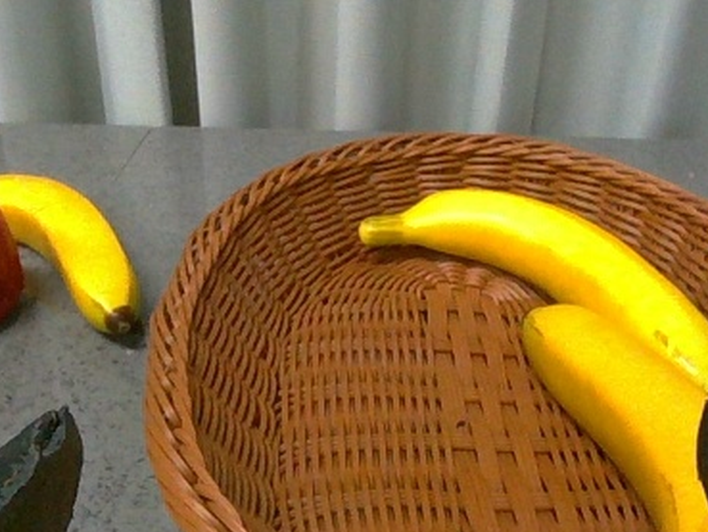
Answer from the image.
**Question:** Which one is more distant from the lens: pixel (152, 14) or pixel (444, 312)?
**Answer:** I'd go with pixel (152, 14).

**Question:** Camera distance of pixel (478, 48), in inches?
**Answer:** 24.4 in, roughly.

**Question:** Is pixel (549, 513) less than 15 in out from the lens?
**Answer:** yes

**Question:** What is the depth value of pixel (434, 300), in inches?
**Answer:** It's about 15.3 in away.

